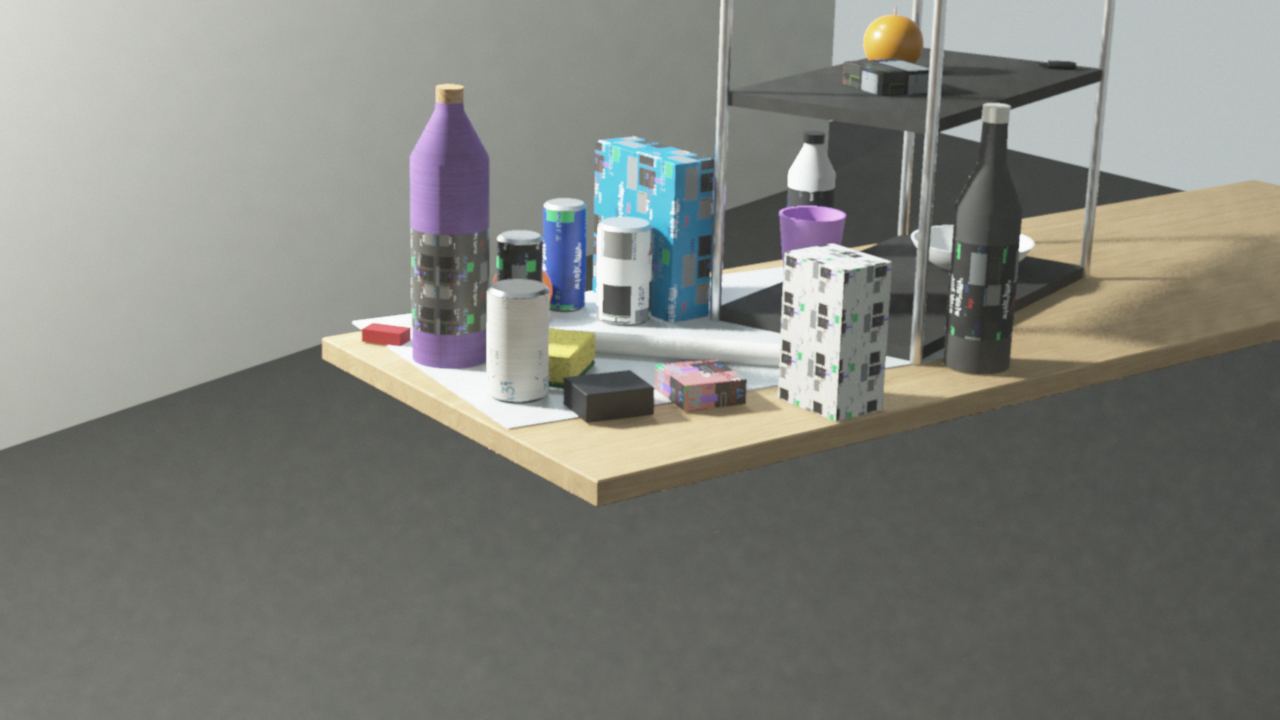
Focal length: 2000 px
In this photo, of point (617,170) and point (535,215), the more distant one is point (535,215).
The range from the camera to the plug seen at (1058,65) is 2.59 m.
Comparing the can seen at (565,253) with point (891,194), the object at greater depth is point (891,194).
In this image, the depth of point (707,151) is roughly 6.75 m.
The distance from the camera to point (911,58) comes out to 2.52 m.
